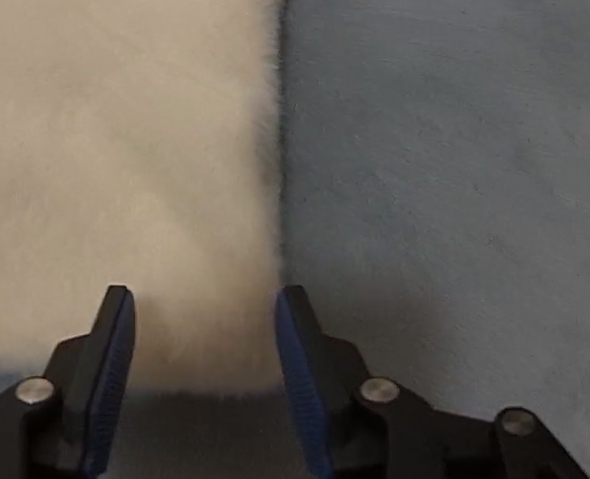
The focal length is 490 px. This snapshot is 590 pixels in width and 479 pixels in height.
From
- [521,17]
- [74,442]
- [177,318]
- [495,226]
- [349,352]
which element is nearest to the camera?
[74,442]

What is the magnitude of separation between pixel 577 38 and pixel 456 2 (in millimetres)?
69

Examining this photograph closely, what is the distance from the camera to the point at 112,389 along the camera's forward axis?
3.31 inches

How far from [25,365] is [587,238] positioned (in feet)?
0.639

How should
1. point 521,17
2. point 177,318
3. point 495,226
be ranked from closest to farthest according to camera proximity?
point 177,318, point 495,226, point 521,17

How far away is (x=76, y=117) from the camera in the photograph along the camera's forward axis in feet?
0.434

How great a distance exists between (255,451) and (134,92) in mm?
115

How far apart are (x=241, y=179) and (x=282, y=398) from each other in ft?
0.217

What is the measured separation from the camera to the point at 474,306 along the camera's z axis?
15.5 cm

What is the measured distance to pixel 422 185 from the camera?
16.7cm

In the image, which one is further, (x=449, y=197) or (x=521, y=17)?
(x=521, y=17)

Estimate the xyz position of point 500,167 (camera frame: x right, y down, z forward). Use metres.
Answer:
(0.079, -0.024, 0.172)

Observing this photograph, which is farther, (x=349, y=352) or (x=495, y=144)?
(x=495, y=144)

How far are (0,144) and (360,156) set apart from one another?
11.9 cm

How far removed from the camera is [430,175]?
6.63 inches

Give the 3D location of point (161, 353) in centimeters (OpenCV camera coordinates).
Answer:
(-3.4, 3.0, 12.2)

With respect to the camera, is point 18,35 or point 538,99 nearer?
point 18,35

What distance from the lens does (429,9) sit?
0.194 m

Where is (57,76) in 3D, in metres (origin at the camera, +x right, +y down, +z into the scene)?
(-0.075, -0.051, 0.134)

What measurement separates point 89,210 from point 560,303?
16.0cm

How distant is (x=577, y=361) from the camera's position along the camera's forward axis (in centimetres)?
14.9

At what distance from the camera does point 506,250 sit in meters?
0.161

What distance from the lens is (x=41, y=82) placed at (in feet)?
0.433
